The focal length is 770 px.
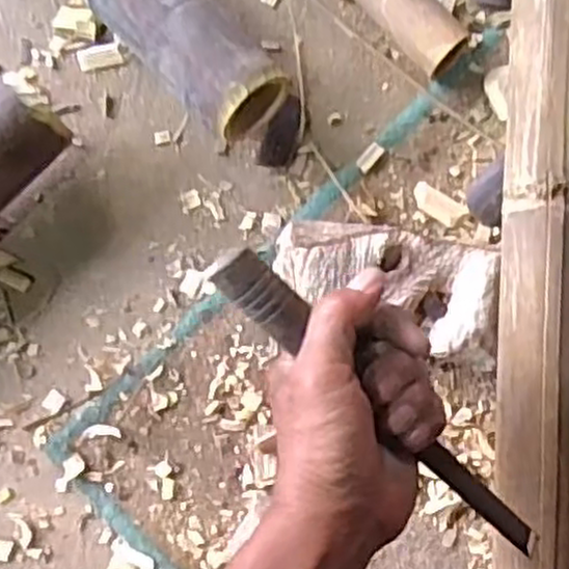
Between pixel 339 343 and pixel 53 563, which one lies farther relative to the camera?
pixel 53 563

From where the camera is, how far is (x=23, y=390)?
553mm

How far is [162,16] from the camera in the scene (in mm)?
520

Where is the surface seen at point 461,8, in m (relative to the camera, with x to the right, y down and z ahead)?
(0.134, -0.207, 0.579)

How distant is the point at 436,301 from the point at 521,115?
0.423ft

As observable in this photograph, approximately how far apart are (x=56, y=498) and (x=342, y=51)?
0.38 metres

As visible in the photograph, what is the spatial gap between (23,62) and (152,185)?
0.433ft

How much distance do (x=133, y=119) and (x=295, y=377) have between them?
0.31m

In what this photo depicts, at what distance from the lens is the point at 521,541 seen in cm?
41.6

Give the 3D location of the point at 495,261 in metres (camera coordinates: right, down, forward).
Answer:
(0.134, -0.015, 0.473)

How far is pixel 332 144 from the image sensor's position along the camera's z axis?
1.865 feet

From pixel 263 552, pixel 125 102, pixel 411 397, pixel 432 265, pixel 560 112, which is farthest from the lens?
pixel 125 102

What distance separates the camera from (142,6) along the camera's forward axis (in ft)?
1.72

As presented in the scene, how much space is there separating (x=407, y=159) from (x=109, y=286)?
9.07 inches

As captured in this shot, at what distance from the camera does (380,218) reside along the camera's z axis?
55.2 centimetres

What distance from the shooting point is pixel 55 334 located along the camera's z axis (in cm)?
56.1

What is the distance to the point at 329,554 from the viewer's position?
33.7cm

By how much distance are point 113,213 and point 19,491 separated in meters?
0.20

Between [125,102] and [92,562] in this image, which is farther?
[125,102]

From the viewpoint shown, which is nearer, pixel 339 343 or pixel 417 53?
pixel 339 343

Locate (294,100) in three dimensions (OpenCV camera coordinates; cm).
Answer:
(0.9, -13.2, 57.0)

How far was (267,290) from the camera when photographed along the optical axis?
0.37 meters

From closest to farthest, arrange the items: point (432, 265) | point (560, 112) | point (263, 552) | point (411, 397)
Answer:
point (263, 552), point (411, 397), point (560, 112), point (432, 265)
